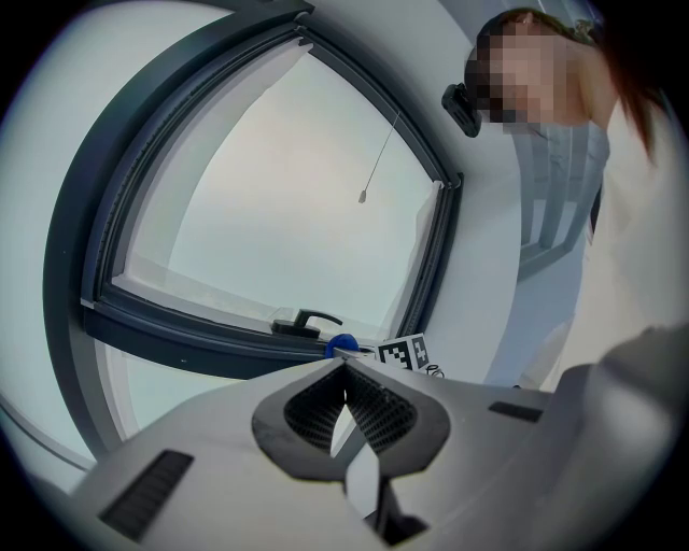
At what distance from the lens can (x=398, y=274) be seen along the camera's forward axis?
0.564 m

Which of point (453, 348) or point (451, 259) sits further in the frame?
point (451, 259)

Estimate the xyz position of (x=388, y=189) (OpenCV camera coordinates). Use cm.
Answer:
(14.3, -27.7, 47.1)

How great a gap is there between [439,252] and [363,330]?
412 millimetres

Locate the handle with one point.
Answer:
(303, 318)

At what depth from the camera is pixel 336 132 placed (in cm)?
34.1

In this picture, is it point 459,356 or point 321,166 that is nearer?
point 321,166

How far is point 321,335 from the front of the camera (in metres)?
0.411

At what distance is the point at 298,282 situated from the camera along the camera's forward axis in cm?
36.9

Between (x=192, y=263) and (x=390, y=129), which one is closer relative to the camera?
(x=192, y=263)

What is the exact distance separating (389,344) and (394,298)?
1.093 feet

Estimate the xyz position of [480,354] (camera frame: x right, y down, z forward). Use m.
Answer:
(0.415, 0.235, 0.376)

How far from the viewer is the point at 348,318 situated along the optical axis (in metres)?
0.470

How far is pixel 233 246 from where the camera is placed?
0.913ft

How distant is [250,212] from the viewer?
0.284m

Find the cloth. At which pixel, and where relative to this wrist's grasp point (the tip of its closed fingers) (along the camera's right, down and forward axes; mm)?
(341, 345), offset (-11, 104, 243)

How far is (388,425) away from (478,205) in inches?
31.11

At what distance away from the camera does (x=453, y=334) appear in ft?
1.528

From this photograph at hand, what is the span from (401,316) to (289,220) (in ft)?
1.618
